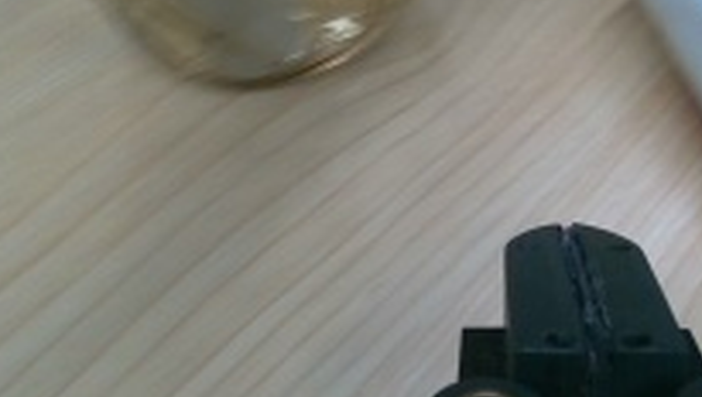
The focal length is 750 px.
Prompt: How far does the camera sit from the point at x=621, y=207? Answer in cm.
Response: Looks like 14.5 cm.

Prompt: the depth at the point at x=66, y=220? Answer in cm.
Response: Roughly 17.2 cm.

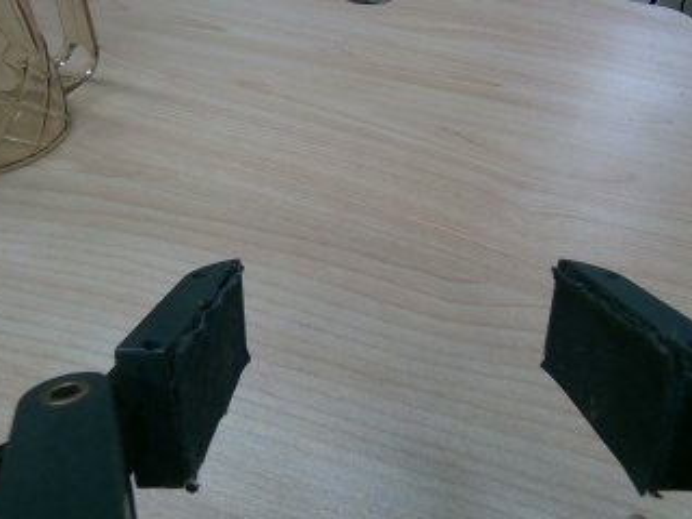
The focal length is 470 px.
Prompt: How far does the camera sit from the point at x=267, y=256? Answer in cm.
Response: Looks like 18.3 cm.

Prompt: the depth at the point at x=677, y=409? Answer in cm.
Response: Roughly 6.4 cm.

